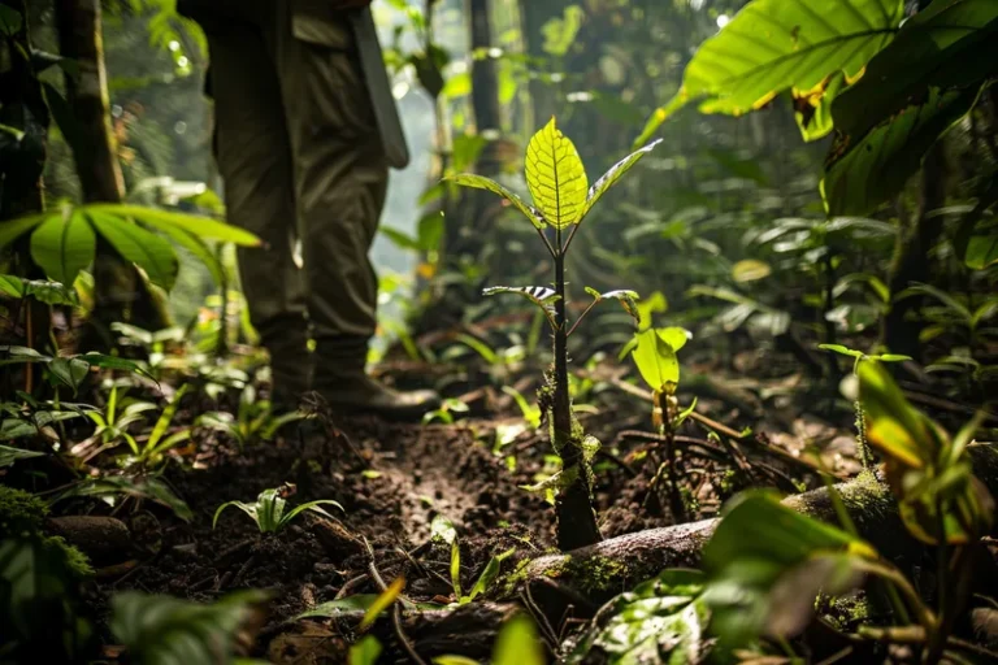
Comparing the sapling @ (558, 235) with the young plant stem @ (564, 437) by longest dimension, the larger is the sapling.
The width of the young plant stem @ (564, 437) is 3.4 cm.
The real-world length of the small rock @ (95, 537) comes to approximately 10.7 cm.
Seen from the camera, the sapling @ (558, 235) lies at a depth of 84.3 cm.
